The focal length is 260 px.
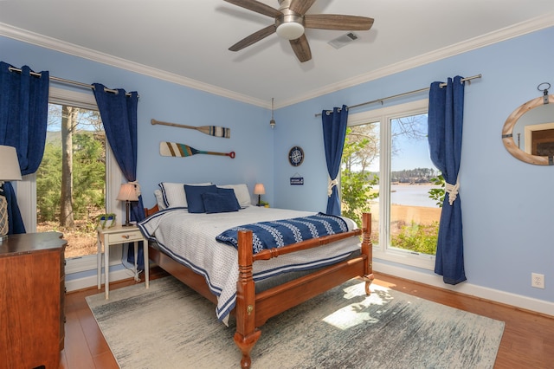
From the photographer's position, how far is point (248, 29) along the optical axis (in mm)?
2592

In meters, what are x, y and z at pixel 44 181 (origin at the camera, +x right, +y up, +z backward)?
(-2.53, 0.03, -2.81)

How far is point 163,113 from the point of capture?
3646 mm

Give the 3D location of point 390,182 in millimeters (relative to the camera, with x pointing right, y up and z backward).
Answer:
(1548, 29, -3520)

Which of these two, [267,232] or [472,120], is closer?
[267,232]

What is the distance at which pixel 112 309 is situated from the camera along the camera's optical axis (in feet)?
8.01

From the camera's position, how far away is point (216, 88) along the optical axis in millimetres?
4168

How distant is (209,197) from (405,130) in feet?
8.86

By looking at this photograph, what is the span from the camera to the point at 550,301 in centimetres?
235

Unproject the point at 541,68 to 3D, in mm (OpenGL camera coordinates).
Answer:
(2467, 1078, -2414)

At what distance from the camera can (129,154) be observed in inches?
125

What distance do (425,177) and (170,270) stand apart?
126 inches

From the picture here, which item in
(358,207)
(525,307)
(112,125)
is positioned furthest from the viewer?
(358,207)

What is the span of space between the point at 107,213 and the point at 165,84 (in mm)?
1906

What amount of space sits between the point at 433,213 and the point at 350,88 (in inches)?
81.4

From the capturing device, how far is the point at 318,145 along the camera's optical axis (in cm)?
427

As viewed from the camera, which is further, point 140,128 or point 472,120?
point 140,128

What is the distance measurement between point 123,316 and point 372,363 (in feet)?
6.87

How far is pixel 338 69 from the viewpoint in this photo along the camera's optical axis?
11.4 ft

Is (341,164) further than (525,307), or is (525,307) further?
(341,164)

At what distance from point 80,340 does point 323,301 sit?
2.06 metres

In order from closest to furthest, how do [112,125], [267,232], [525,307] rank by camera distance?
[267,232] → [525,307] → [112,125]

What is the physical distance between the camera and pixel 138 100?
3.42 m
